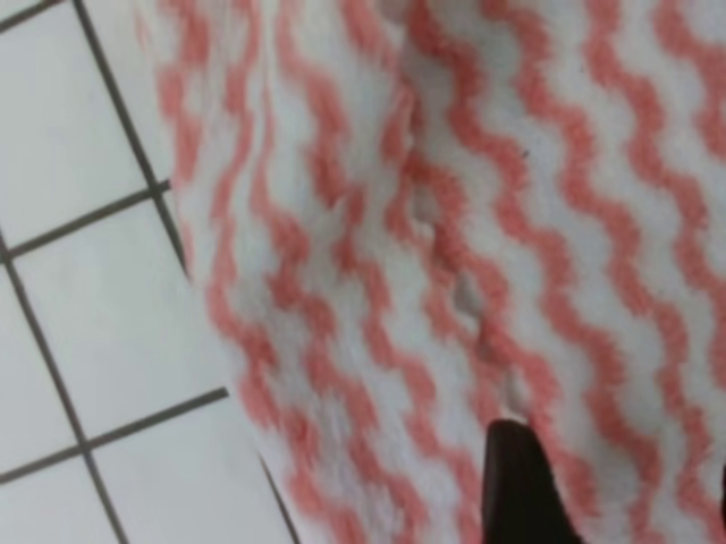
The point at x=635, y=249 and the point at x=162, y=475: which of them is farther from the lens?
A. the point at x=635, y=249
B. the point at x=162, y=475
B
Let me know the depth of the point at x=47, y=232.
A. 9 cm
B. 17 cm
B
between the point at x=715, y=179 and the point at x=203, y=423 which is further from camera
A. the point at x=715, y=179
B. the point at x=203, y=423
B
depth from camera for the point at x=142, y=417
A. 17 cm
B. 24 cm
C. 12 cm
A
